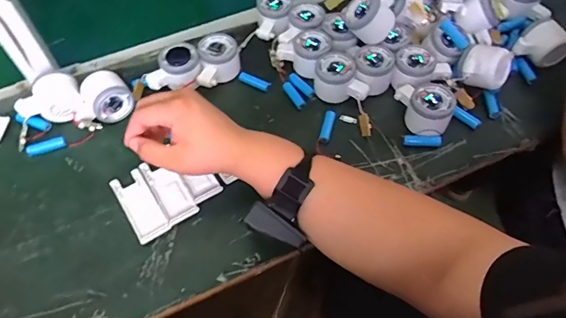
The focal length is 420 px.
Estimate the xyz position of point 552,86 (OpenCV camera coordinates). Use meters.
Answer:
(0.405, -0.108, 0.626)

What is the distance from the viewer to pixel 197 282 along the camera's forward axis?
479 millimetres

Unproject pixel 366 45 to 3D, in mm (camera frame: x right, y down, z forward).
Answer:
(124, -167, 617)

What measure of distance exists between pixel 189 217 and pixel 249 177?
4.12 inches

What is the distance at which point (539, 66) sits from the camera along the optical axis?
0.633 m

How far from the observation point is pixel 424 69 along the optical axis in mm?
587

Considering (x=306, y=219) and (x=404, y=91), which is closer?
(x=306, y=219)

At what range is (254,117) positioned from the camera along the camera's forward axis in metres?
0.616

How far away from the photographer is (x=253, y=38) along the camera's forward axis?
0.681 meters

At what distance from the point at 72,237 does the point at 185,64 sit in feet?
0.913

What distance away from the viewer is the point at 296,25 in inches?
25.64

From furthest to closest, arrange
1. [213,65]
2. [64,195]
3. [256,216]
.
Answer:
[213,65], [64,195], [256,216]

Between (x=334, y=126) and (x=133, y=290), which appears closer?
(x=133, y=290)

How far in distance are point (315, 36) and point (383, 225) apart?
320 mm

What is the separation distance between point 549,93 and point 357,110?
297 millimetres

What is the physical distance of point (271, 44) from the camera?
662mm

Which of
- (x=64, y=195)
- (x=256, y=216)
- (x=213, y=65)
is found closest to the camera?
(x=256, y=216)

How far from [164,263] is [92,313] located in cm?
9.0

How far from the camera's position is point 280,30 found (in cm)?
67.6

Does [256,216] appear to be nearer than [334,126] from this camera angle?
Yes

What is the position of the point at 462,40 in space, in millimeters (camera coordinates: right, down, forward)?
(257, -170, 599)

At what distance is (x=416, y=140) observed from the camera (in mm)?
571

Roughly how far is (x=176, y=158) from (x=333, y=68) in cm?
27.2
